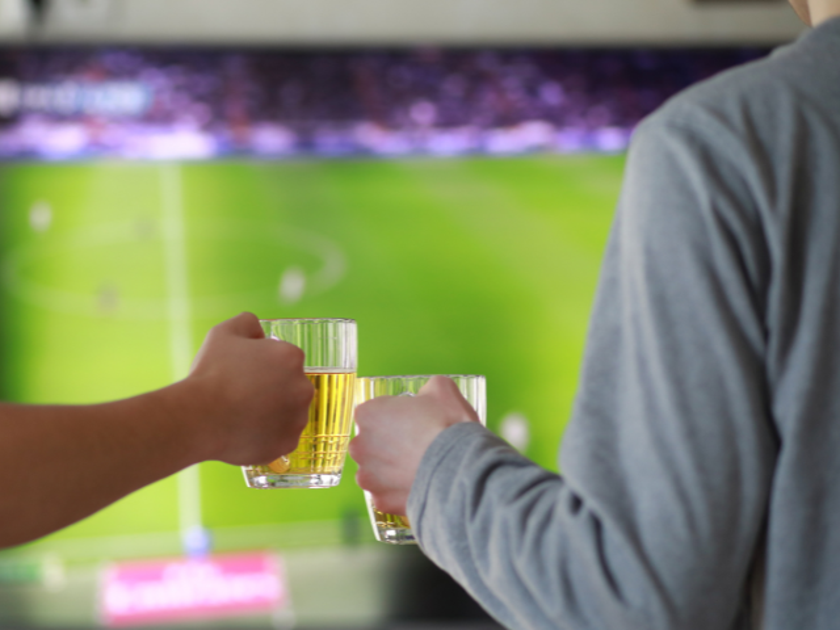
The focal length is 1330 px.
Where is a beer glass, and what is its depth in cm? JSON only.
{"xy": [407, 389], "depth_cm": 94.6}
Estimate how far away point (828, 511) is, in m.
0.75
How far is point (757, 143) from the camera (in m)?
0.77
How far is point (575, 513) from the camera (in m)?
0.79
